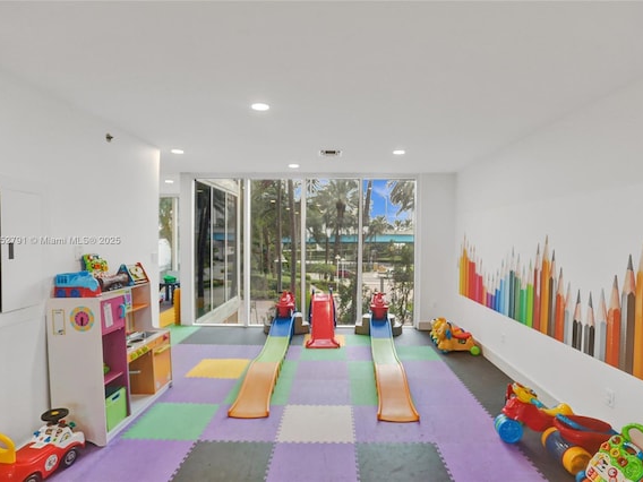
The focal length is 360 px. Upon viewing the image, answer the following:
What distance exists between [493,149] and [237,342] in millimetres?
4321

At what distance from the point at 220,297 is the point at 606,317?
5.78 meters

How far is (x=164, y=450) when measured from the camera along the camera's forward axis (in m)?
2.70

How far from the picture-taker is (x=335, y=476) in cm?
237

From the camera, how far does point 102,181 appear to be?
11.4 ft

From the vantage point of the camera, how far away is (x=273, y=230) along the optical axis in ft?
20.5

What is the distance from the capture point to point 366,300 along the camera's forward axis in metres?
6.23

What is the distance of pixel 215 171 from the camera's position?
602cm

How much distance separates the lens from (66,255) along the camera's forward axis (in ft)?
10.0

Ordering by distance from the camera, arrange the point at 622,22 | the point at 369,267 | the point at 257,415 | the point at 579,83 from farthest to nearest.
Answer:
the point at 369,267 → the point at 257,415 → the point at 579,83 → the point at 622,22

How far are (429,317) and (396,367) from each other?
2287 millimetres

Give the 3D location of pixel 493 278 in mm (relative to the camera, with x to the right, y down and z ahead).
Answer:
(2161, 476, 4469)

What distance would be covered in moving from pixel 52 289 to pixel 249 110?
2093 mm

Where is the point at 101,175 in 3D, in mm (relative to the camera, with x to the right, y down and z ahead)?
(-2040, -606, 3473)

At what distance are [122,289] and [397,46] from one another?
3009 mm

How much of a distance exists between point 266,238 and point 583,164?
4615mm

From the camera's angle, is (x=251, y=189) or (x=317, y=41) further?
(x=251, y=189)

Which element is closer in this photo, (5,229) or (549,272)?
(5,229)

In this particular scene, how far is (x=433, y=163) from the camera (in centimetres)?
512

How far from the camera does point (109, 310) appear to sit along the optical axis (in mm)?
2892

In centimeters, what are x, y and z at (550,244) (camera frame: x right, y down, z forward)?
(214, 4, 328)

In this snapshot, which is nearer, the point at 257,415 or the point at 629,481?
the point at 629,481

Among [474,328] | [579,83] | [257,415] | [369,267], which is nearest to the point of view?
[579,83]
